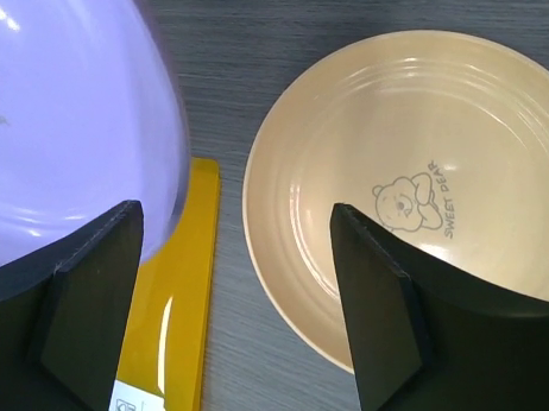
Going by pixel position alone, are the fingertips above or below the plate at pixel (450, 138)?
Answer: Below
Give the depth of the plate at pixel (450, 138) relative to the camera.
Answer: 25 cm
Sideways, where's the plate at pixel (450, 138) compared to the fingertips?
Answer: Right: 12 cm
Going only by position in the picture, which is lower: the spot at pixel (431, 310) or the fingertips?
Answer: The spot at pixel (431, 310)
